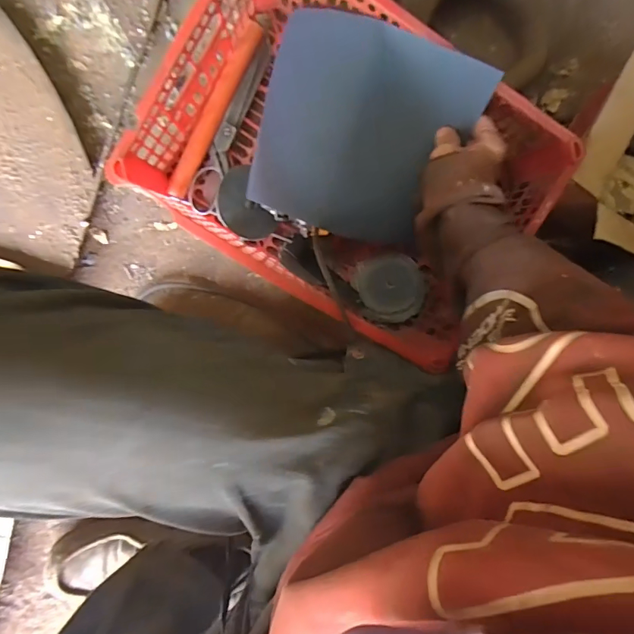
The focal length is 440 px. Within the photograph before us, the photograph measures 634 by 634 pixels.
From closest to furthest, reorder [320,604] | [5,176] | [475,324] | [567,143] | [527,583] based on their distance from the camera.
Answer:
[527,583] → [320,604] → [475,324] → [567,143] → [5,176]

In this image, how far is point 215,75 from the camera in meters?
0.530

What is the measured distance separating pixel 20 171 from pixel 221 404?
0.480 meters

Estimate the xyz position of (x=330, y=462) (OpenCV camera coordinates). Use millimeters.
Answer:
(9, 97, 291)

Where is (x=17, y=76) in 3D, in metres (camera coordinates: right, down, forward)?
(-0.363, -0.291, 0.529)

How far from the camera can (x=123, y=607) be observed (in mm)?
441

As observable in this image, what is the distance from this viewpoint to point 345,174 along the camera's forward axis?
0.518 metres

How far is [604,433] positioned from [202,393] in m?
0.192

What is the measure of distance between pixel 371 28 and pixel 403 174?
15.5 centimetres

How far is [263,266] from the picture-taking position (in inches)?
18.99

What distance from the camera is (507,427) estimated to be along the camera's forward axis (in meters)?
0.214

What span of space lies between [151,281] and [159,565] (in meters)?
0.341

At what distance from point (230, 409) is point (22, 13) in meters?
0.596

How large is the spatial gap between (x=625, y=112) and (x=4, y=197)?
0.736m

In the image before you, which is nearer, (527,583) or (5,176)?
(527,583)

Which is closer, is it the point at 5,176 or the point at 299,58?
the point at 299,58

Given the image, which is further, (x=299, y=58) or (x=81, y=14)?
(x=81, y=14)

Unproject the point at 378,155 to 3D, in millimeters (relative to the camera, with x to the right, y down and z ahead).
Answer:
(71, -187, 508)

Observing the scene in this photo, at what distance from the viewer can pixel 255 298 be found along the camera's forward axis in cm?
61.7

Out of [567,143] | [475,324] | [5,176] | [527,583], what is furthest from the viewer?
[5,176]

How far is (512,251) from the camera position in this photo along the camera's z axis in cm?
36.0

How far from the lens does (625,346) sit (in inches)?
7.74

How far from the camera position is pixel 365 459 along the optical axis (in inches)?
12.17
